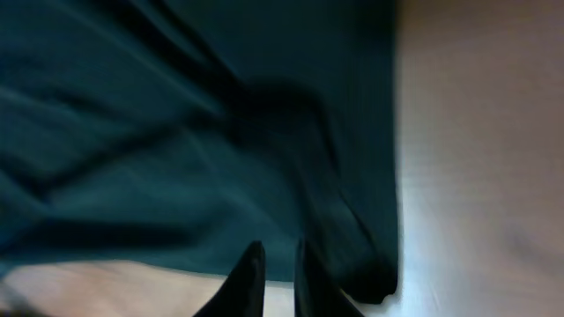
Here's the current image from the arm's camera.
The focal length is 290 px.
From the tips of the fingers, how far forward along the approach axis is the black garment at pixel <157, 173>?

13.2 centimeters.

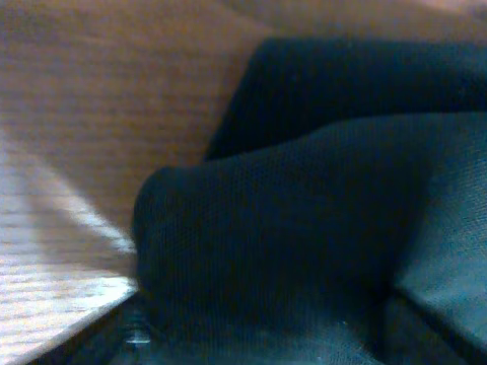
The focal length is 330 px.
From the tips of the fingers, how far forward along the approach axis is the black garment at pixel <366, 239>?

0.5 centimeters.

